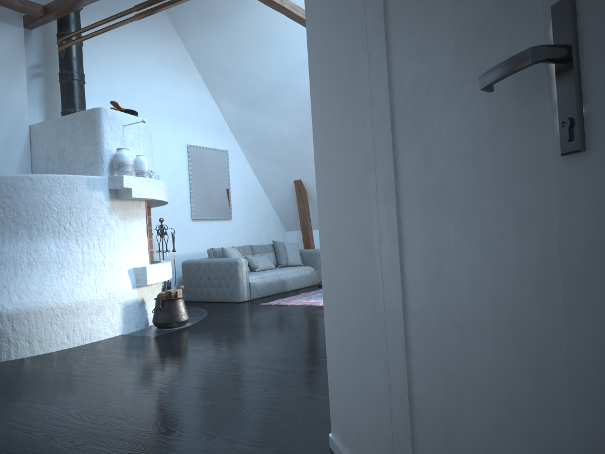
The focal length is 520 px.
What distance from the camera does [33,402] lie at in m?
3.10

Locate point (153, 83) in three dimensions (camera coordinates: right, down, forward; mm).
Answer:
(-2208, -2129, 7785)

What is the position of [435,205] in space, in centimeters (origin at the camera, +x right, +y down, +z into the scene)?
(30, -5, 116)

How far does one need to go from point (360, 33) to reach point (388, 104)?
1.13 feet

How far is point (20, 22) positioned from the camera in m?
5.90

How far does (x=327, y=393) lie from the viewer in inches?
114

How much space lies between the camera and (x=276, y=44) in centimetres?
774

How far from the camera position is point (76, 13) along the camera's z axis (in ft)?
20.2

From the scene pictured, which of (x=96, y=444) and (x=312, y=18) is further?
(x=96, y=444)

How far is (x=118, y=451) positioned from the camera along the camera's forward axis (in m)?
2.28

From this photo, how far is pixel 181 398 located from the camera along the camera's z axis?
299 cm

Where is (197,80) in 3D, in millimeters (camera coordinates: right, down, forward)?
(-1721, -2409, 8598)

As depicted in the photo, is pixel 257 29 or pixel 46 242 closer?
pixel 46 242

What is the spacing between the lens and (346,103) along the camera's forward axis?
1752 millimetres

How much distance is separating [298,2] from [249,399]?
5.89m

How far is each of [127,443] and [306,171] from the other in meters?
7.20

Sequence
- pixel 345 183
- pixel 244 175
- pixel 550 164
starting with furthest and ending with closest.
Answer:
pixel 244 175, pixel 345 183, pixel 550 164

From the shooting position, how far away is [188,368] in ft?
12.1

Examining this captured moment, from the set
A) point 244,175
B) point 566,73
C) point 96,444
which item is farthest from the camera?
point 244,175

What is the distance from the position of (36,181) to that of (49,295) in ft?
3.53

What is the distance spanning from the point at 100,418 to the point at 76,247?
2629 millimetres

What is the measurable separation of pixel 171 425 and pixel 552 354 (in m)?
2.17

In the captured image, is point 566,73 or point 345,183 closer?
point 566,73
